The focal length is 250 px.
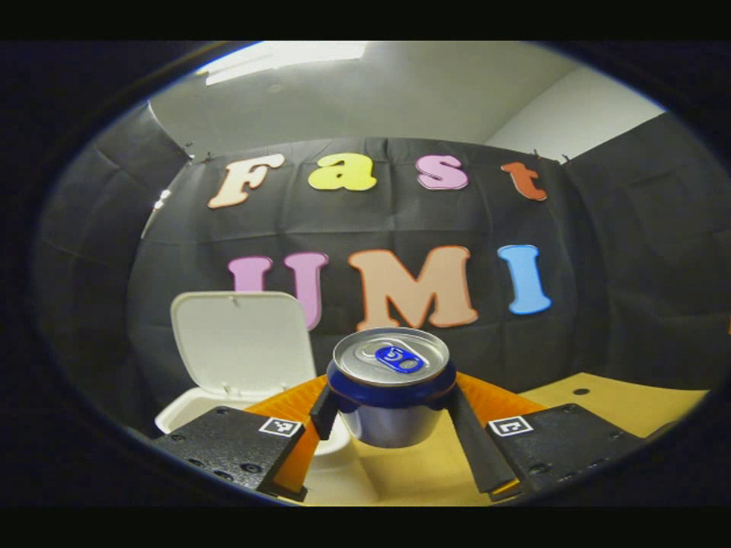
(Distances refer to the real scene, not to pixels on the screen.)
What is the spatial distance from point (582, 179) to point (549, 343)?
72.9 cm

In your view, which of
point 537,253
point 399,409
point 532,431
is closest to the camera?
point 532,431

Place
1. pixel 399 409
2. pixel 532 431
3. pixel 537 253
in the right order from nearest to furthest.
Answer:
pixel 532 431 → pixel 399 409 → pixel 537 253

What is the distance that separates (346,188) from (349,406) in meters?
0.734

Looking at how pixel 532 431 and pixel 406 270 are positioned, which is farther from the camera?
pixel 406 270

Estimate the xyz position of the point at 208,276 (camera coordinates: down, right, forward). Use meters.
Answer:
(0.008, -0.510, 0.653)

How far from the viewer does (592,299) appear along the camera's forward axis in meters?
0.536

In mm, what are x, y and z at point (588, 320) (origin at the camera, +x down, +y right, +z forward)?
(182, 745, 533)

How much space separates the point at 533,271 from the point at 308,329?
2.287ft

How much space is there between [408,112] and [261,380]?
2065mm

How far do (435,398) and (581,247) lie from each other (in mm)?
873

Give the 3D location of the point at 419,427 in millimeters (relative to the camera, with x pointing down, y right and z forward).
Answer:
(95, 26, 103)

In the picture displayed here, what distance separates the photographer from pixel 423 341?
127 mm

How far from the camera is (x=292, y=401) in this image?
0.102 metres

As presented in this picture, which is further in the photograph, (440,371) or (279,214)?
(279,214)

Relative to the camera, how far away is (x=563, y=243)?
0.604 meters

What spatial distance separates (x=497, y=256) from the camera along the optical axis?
637 mm

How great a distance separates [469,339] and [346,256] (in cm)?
43.1

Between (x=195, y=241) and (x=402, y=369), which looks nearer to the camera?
(x=402, y=369)

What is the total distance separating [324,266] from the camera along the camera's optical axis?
2.135 feet

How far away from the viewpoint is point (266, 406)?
9.3 centimetres

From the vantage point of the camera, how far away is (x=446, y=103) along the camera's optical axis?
52.18 inches

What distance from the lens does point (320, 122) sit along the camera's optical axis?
1.537 metres
